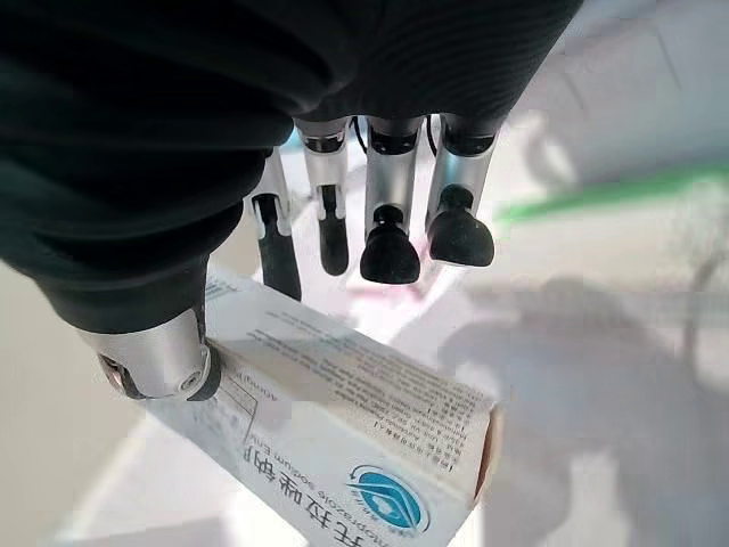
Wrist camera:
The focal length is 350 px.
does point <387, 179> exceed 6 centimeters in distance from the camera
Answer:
Yes
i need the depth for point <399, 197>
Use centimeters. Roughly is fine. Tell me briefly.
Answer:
Depth: 13 centimeters.
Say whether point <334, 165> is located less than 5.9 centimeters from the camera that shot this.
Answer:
No
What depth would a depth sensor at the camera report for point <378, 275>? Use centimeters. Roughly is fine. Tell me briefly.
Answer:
12 centimeters or so.
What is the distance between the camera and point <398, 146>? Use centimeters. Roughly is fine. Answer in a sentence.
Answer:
It's roughly 12 centimeters from the lens.
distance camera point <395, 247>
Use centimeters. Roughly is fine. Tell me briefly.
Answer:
12 centimeters, roughly.
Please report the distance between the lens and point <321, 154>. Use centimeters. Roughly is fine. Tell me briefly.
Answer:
12 centimeters from the camera.
